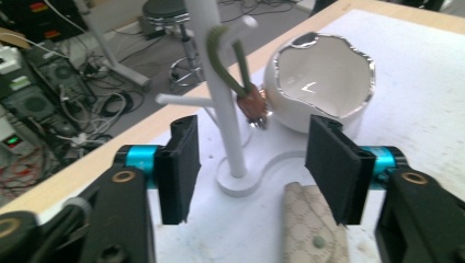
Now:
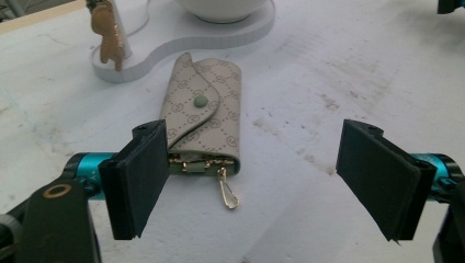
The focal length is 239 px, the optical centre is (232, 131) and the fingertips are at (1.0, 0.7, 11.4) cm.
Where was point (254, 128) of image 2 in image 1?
[359, 253]
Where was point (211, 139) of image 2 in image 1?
out of view
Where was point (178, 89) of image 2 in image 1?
[296, 223]
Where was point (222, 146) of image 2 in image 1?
out of view
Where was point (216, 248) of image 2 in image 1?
out of view
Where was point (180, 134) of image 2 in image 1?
out of view
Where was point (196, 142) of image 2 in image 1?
out of view
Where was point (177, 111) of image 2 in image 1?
[300, 248]
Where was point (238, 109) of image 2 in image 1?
[345, 236]
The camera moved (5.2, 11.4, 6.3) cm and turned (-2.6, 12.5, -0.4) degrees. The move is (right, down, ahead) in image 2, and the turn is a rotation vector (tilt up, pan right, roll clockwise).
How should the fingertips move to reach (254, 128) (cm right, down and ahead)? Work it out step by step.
Match in image 1: (359, 253)
Lens distortion: small
With the camera's turn undone = (359, 253) rotated by (2.6, -12.5, 0.4) degrees = (296, 231)
Disparity in y = 231 - 128 = 103 px
Pixels from centre = 231 - 131 = 100 px
Depth = (focal length · move down - pixels from centre · move ahead) / disparity = (239 · 11.4 - 100 · 6.3) / 103 = (2724.6 - 630) / 103 = 2094.6 / 103 = 20.3 cm
Right of the camera = (x - centre x) · depth / focal length = (254 - 232) · 20.3 / 239 = 1.9 cm
Down from the camera = (y - centre y) · depth / focal length = (128 - 131) · 20.3 / 239 = -0.3 cm
From the fingertips = (right, down, depth) - fingertips = (1.9, -0.3, 20.3) - (1.0, 0.7, 11.4) = (0.9, -1.0, 8.9) cm
Between the fingers? no
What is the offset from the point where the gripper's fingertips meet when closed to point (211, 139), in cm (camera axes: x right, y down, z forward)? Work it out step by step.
Match in image 1: out of view, so can't triangulate
Depth by eye ≈ 16.2 cm
Right of the camera = (x - centre x) · depth / focal length = (211 - 232) · 16.2 / 239 = -1.4 cm
Down from the camera = (y - centre y) · depth / focal length = (139 - 131) · 16.2 / 239 = 0.5 cm
From the fingertips = (right, down, depth) - fingertips = (-1.4, 0.5, 16.2) - (1.0, 0.7, 11.4) = (-2.4, -0.2, 4.8) cm
Between the fingers? no
